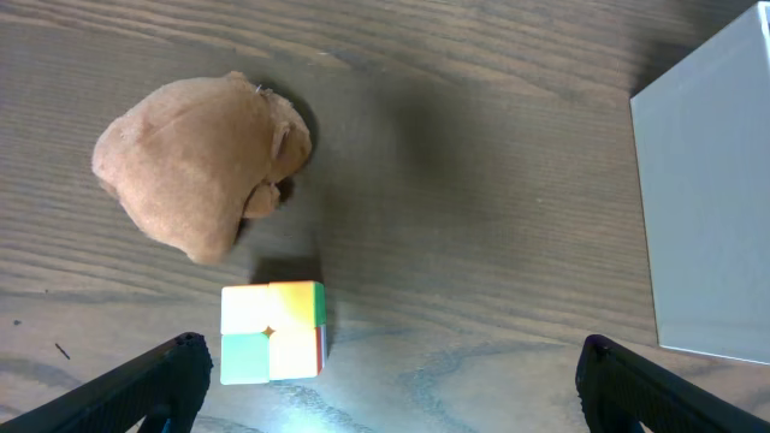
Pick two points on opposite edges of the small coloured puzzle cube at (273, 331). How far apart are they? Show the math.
Physical size ≈ 4.8 cm
Edges: (273, 283), (273, 379)
Apparent size = 379 - 283 = 96 px
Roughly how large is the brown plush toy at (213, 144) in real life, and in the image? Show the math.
Physical size ≈ 9.9 cm
Edges: (134, 222), (270, 90)
Apparent size = sqrt((270 - 134)^2 + (222 - 90)^2) = 190 px
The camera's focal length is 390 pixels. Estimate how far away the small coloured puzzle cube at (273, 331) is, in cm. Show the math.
Depth = focal length * physical size / apparent size = 390 * 4.8 / 96 = 19.5 cm
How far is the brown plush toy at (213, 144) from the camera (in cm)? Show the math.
Depth = focal length * physical size / apparent size = 390 * 9.9 / 190 = 20.3 cm
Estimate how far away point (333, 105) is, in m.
0.28
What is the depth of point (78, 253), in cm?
25.4
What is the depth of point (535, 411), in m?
0.25
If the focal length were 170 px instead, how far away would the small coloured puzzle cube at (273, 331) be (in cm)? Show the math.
Depth = focal length * physical size / apparent size = 170 * 4.8 / 96 = 8.5 cm
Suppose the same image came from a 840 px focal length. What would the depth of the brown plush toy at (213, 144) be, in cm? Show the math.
Depth = focal length * physical size / apparent size = 840 * 9.9 / 190 = 43.8 cm
